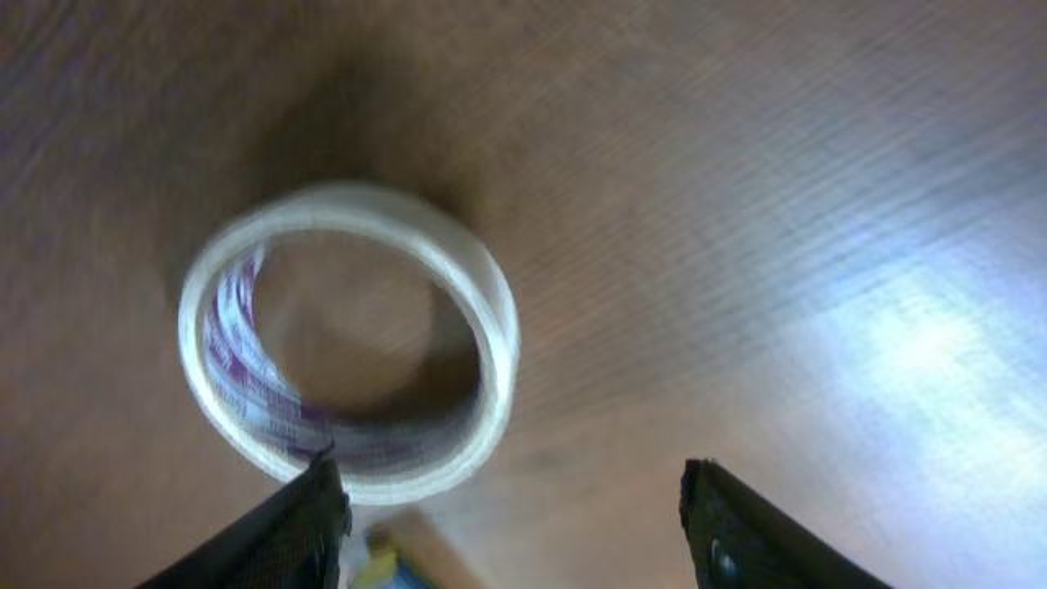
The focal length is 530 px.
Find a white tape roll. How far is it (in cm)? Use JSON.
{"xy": [404, 460], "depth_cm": 17.4}
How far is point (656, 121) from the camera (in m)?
0.132
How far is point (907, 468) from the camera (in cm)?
17.0
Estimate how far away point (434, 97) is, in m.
0.134
